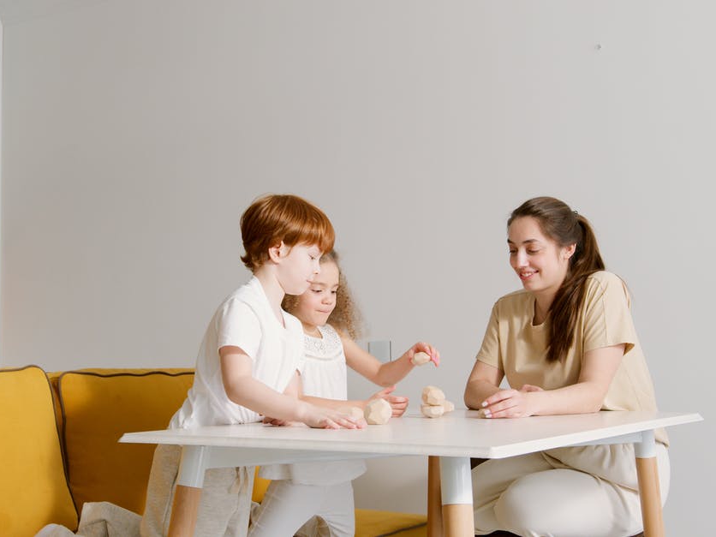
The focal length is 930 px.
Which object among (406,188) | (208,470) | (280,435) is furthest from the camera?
(406,188)

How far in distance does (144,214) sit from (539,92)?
194cm

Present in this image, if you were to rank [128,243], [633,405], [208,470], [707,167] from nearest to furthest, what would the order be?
[208,470] < [633,405] < [707,167] < [128,243]

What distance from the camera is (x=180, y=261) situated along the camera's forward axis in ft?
13.5

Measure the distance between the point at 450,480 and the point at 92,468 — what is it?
4.39 feet

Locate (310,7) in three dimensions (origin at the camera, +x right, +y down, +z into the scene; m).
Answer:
(-0.20, -1.08, 3.84)

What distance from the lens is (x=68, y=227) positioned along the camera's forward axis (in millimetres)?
4534

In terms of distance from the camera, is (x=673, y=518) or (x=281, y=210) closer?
(x=281, y=210)

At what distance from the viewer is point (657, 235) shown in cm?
303

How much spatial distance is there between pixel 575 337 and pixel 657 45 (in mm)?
1351

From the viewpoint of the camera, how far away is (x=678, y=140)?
119 inches

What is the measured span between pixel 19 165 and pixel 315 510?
3322 mm

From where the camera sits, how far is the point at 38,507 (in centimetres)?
218

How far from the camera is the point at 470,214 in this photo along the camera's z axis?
3.38m

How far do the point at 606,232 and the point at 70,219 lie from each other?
2649mm

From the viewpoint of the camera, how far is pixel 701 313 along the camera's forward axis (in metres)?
2.95

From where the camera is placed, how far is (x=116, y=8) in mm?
4449

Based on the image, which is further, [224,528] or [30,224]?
[30,224]

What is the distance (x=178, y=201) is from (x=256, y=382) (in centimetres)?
263

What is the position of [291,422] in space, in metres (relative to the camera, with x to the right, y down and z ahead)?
(-0.13, 0.29, 1.75)

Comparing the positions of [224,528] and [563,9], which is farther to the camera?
[563,9]

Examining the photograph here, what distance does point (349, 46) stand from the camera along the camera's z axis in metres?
3.72

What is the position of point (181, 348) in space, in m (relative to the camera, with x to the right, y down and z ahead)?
(-0.78, 0.35, 4.08)
